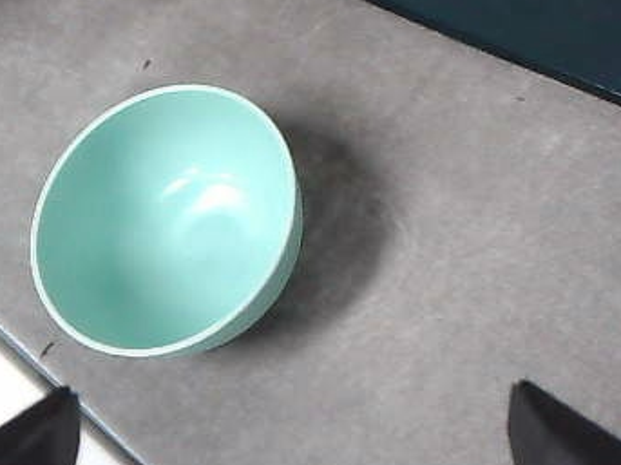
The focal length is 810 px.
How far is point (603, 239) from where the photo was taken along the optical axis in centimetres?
32.8

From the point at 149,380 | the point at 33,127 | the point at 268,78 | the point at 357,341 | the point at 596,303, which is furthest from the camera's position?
the point at 33,127

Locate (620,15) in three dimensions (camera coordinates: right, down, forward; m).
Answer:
(0.134, -0.094, 0.356)

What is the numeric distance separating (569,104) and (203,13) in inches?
7.83

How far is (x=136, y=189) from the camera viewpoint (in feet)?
1.258

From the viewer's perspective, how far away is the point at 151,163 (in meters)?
0.382

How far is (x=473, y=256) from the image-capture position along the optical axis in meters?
0.342

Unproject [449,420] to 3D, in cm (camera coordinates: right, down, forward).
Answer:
(5.4, 7.4, 32.2)

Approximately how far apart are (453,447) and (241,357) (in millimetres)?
99

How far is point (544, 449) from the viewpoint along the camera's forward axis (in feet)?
0.351

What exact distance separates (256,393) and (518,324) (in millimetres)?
114

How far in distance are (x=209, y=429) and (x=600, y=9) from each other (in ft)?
0.820

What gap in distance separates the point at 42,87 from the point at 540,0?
269 millimetres

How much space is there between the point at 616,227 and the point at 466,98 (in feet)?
0.289

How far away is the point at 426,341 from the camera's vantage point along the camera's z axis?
1.103 feet

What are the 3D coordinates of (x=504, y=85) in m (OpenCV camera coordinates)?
(0.087, -0.066, 0.366)

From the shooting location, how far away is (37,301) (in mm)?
406

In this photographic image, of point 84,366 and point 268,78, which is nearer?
point 84,366

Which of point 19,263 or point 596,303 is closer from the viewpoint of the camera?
point 596,303

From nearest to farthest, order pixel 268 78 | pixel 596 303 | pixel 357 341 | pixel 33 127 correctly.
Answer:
pixel 596 303, pixel 357 341, pixel 268 78, pixel 33 127

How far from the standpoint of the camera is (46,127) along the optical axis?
0.444 m

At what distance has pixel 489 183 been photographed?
351 millimetres

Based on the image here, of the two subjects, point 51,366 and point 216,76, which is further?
point 216,76
